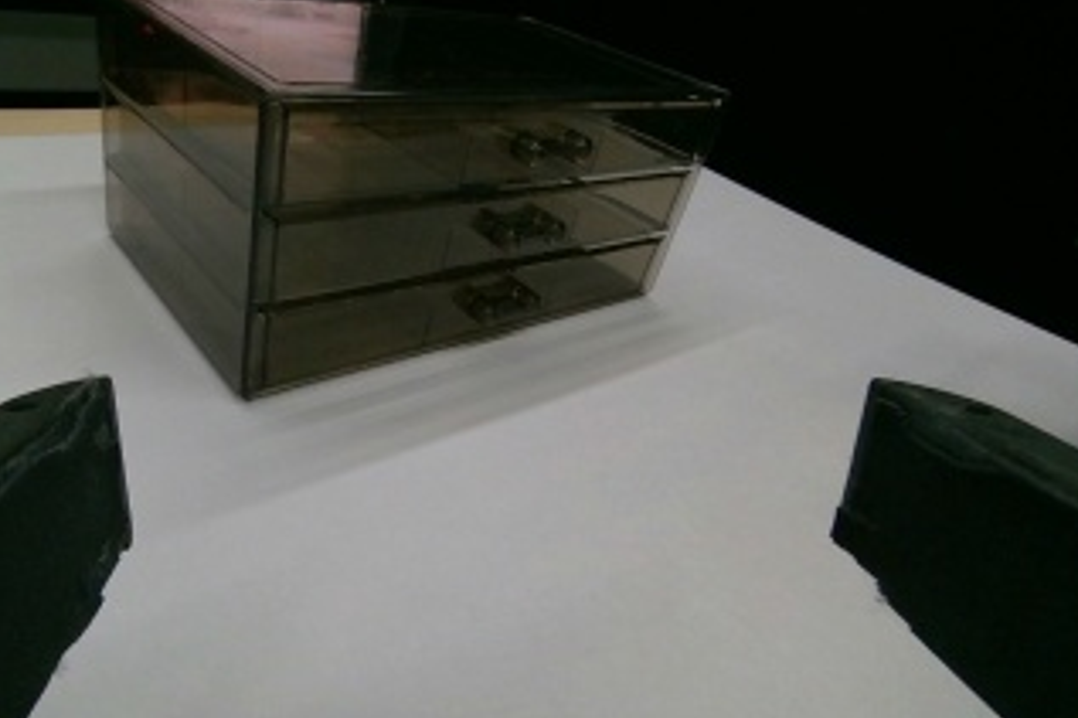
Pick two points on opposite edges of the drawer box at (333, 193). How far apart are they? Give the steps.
Real span ~ 26.9 cm
Endpoints: (107, 193), (688, 193)
Span in the image = 688 - 107 = 581 px
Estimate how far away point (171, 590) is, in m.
0.194
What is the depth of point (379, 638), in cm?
19.5
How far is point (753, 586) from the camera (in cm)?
24.1
